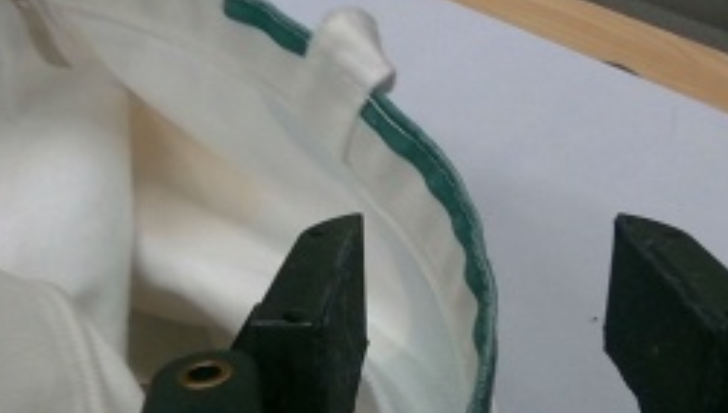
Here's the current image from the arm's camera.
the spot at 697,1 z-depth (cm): 150.3
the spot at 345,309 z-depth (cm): 8.5
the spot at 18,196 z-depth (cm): 23.0
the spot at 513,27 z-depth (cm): 42.7
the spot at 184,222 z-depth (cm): 23.9
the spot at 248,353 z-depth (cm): 7.4
